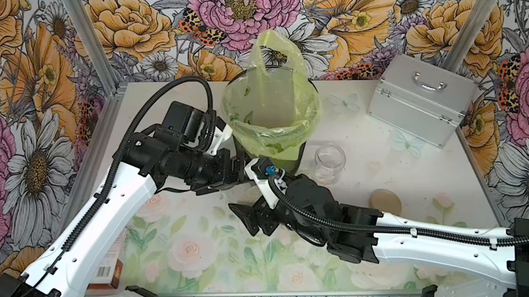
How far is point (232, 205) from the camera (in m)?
0.687
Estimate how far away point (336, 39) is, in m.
1.137
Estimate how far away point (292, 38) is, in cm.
113.0
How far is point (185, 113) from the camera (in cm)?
57.9
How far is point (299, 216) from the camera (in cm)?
55.8
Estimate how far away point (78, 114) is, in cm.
106.1
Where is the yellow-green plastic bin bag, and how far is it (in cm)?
(272, 106), 98.7 cm
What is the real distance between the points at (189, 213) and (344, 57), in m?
0.717
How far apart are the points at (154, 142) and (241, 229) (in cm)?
46.4
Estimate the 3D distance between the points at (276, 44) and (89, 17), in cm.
61.4
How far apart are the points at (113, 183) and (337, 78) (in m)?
0.964
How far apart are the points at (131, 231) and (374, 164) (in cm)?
69.8
